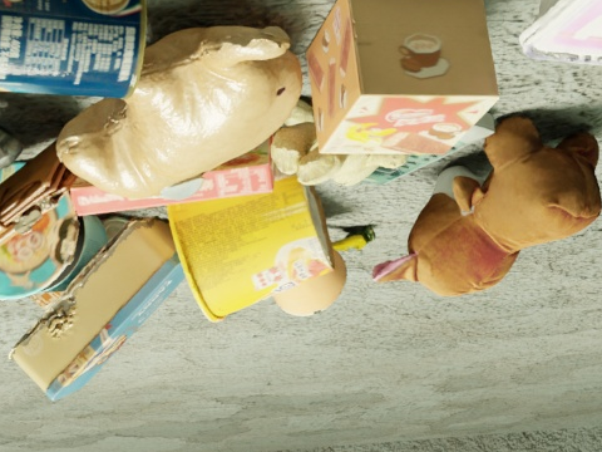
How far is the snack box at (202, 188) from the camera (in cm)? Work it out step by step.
Endpoints: (75, 208), (271, 166)
Actual size ≈ 15.5 cm
Apparent size = √((271 - 75)² + (208 - 166)²) = 200 px
Focal length ≈ 1150 px
Depth = focal length × actual size / apparent size = 1150 × 15.5 / 200 = 89.1 cm
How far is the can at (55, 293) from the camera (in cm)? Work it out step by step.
Endpoints: (118, 214), (38, 306)
Actual size ≈ 11.8 cm
Apparent size = √((118 - 38)² + (306 - 214)²) = 122 px
Depth = focal length × actual size / apparent size = 1150 × 11.8 / 122 = 111.2 cm
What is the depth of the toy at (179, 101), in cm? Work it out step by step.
Endpoints: (59, 161), (289, 45)
Actual size ≈ 16.8 cm
Apparent size = √((289 - 59)² + (161 - 45)²) = 258 px
Depth = focal length × actual size / apparent size = 1150 × 16.8 / 258 = 74.9 cm
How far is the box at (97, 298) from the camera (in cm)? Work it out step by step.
Endpoints: (169, 228), (30, 378)
Actual size ≈ 17.3 cm
Apparent size = √((169 - 30)² + (378 - 228)²) = 205 px
Depth = focal length × actual size / apparent size = 1150 × 17.3 / 205 = 97.0 cm
